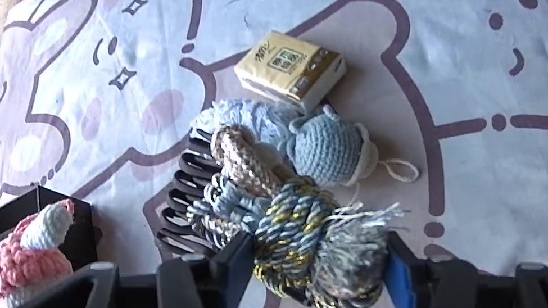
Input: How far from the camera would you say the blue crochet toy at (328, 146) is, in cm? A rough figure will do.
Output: 27 cm
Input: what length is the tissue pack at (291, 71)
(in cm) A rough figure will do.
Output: 8 cm
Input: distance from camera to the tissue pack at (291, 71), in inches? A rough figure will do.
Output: 12 in
